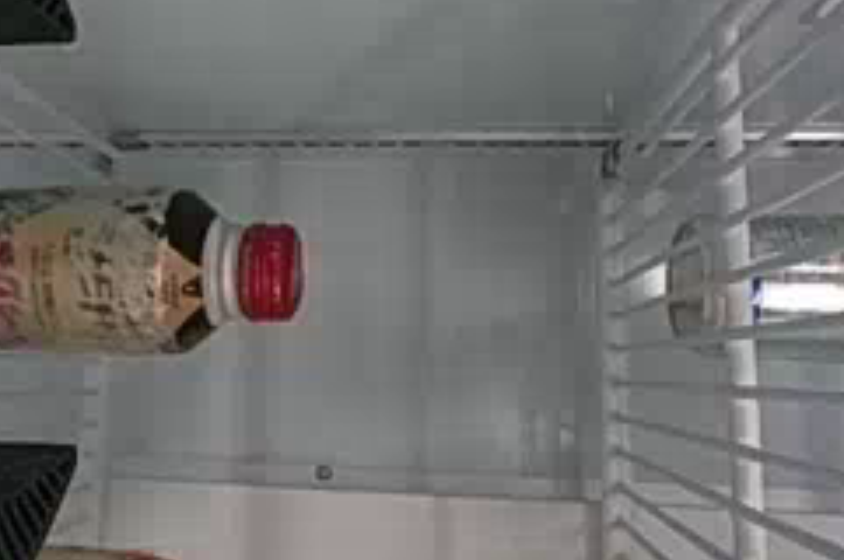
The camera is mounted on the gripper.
### Which way would a fan aimed from the red cap located at (271, 253) at the bottle located at (110, 271) push the air, right or left as seen by the camera?
left

### After turning the image a quarter turn counterclockwise, would the bottle located at (110, 271) sit above or below the red cap located at (271, 253)?
below

